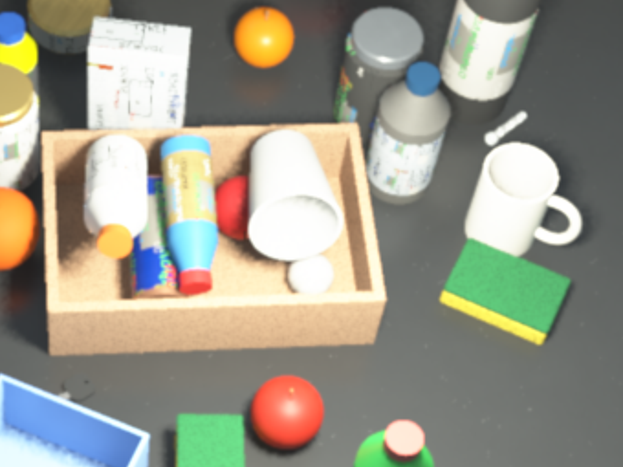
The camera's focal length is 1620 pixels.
The spot at column 466, row 96 lies at roughly 165 centimetres from the camera.
The distance from the camera to the mug at column 517, row 217 is 153 centimetres.
The distance from the camera to the ball at column 310, row 275 is 150 centimetres.
The z-distance from the camera to the spot at column 372, row 268 is 147 centimetres.
The camera's distance to the spot at column 88, row 266 comes out to 152 centimetres.
The spot at column 548, row 314 lies at roughly 153 centimetres from the camera.
Measured in 3D, the distance from the spot at column 116, row 63 to the mug at column 517, row 217 is 40 centimetres.
